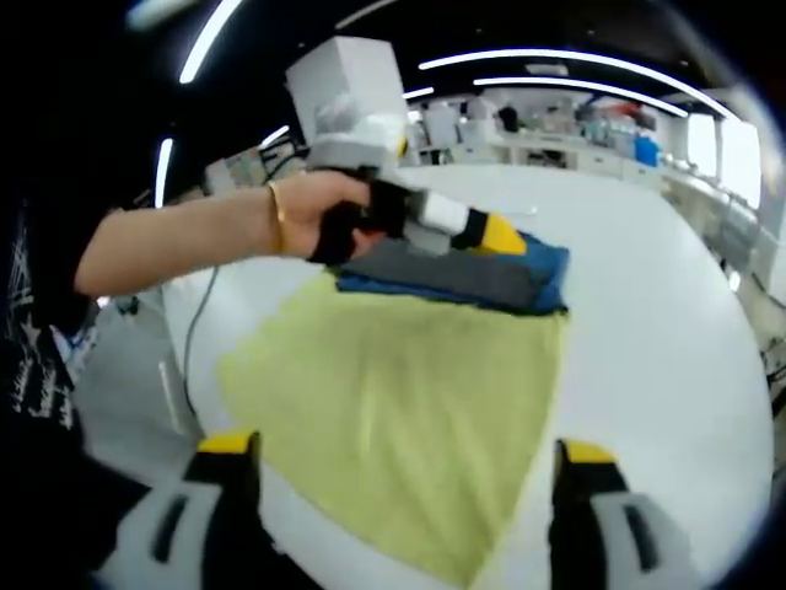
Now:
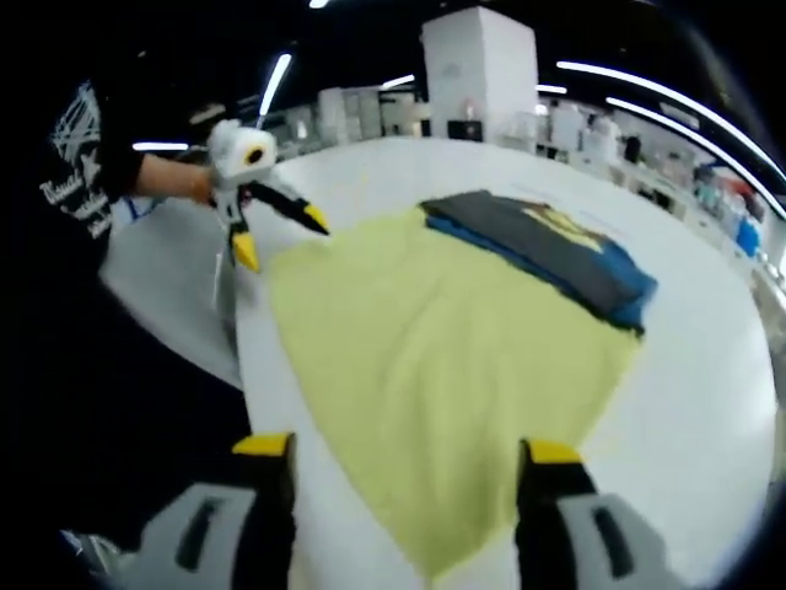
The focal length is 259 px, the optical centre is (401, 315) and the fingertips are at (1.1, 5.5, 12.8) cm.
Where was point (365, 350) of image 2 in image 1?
[329, 431]
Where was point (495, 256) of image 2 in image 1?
[408, 297]
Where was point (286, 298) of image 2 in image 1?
[242, 403]
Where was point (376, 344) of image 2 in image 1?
[336, 422]
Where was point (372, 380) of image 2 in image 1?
[345, 454]
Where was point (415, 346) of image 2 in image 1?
[368, 411]
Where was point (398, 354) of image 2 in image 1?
[358, 422]
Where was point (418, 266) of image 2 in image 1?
[343, 331]
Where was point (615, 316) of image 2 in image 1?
[535, 306]
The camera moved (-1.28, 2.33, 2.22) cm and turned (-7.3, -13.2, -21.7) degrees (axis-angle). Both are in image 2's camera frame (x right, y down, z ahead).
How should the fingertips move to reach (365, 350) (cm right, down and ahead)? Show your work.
In image 1: (329, 431)
Lens distortion: too large to triangulate
Estimated depth ≈ 18.4 cm
Right of the camera = (x - centre x) · depth / focal length = (365 - 401) · 18.4 / 259 = -2.6 cm
Down from the camera = (y - centre y) · depth / focal length = (350 - 315) · 18.4 / 259 = 2.5 cm
From the fingertips = (right, down, depth) - fingertips = (-2.6, 2.5, 18.4) - (1.1, 5.5, 12.8) = (-3.7, -3.0, 5.6) cm
If I closed now, would that point be between the fingertips? no
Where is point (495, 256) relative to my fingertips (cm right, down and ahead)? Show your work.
In image 1: (408, 297)
Lens distortion: too large to triangulate
Estimated depth ≈ 25.7 cm
Right of the camera ≈ 10.0 cm
Down from the camera ≈ -6.3 cm
From the fingertips = (right, down, depth) - fingertips = (10.0, -6.3, 25.7) - (1.1, 5.5, 12.8) = (8.9, -11.8, 12.9) cm
If I closed now, would that point be between the fingertips? no
